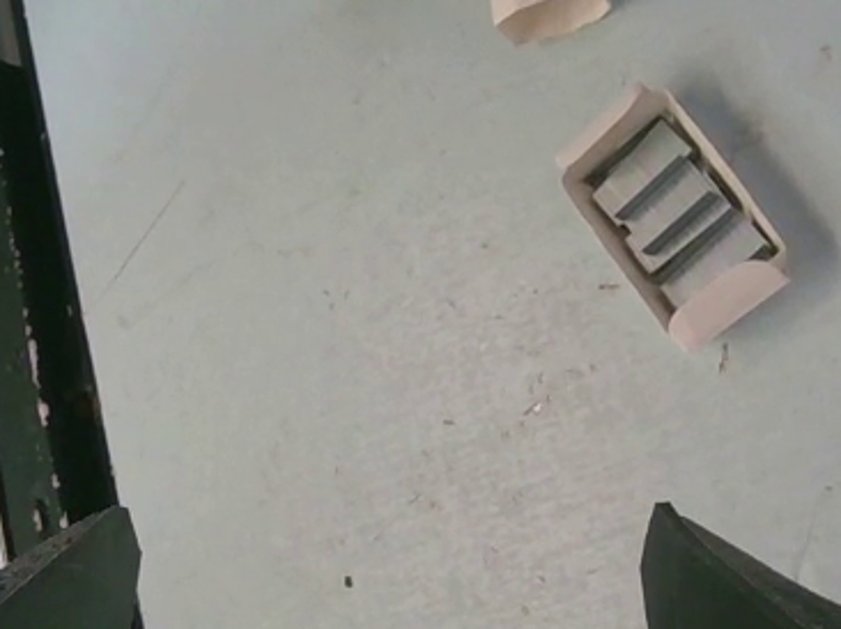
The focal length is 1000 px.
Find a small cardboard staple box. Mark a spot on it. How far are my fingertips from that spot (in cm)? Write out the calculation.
Where the fingertips would meet: pixel (386, 535), depth ≈ 14.9 cm
Small cardboard staple box: pixel (695, 317), depth ≈ 23.7 cm
Forward = object depth − fingertip depth = 23.7 − 14.9 = 8.8 cm
Right of the fingertips ≈ 7.3 cm
Down from the fingertips ≈ -4.2 cm
Distance = √(forward² + right² + down²) = √(8.8² + 7.3² + (-4.2)²) = 12.2 cm
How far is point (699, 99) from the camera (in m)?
0.25
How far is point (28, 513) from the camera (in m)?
0.43
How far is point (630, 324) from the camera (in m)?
0.26
